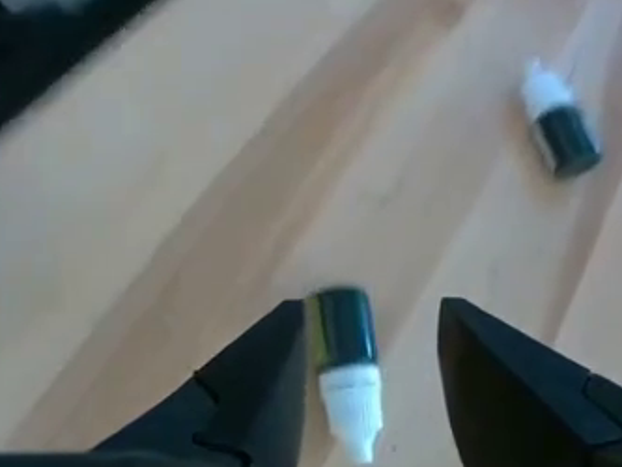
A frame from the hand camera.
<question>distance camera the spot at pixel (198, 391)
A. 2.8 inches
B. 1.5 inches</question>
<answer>A. 2.8 inches</answer>
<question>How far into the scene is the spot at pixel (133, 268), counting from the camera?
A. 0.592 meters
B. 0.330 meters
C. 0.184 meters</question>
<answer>C. 0.184 meters</answer>
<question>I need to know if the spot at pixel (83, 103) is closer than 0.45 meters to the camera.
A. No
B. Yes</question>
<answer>B. Yes</answer>
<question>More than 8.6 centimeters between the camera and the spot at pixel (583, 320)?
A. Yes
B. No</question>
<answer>A. Yes</answer>
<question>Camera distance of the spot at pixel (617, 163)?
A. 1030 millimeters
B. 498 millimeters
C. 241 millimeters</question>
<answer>C. 241 millimeters</answer>
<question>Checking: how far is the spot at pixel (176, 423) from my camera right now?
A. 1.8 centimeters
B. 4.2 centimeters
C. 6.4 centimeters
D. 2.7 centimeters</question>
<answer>C. 6.4 centimeters</answer>
